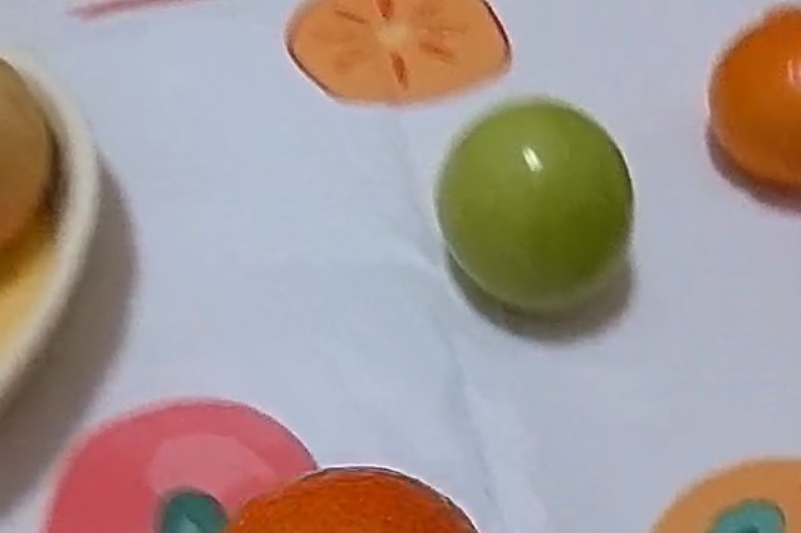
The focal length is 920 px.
Which way must the green apple move to be centred horizontally in the photo, right or left? Left
Which way along the image's horizontal axis does the green apple need to go to meet the white fruit-print cloth located at column 329, row 276? Reply with left or right. Left
I need to know whether the green apple is narrow enough for fingers that open to 90 mm. Is it? Reply YES or NO. YES
